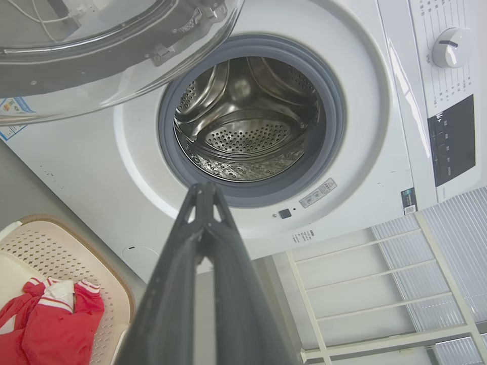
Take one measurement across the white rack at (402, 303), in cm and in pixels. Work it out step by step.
Actual size ≈ 98.2 cm
Opposite edges: (313, 331), (457, 287)
Apparent size = sqrt((457 - 313)^2 + (331 - 287)^2) = 151 px
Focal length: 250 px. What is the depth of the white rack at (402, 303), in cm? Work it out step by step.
Distance = focal length * actual size / apparent size = 250 * 98.2 / 151 = 162.6 cm
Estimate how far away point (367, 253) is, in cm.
177.8
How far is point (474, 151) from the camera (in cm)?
45.0
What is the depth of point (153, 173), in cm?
53.5
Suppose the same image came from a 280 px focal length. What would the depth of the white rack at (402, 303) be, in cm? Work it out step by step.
Distance = focal length * actual size / apparent size = 280 * 98.2 / 151 = 182.1 cm
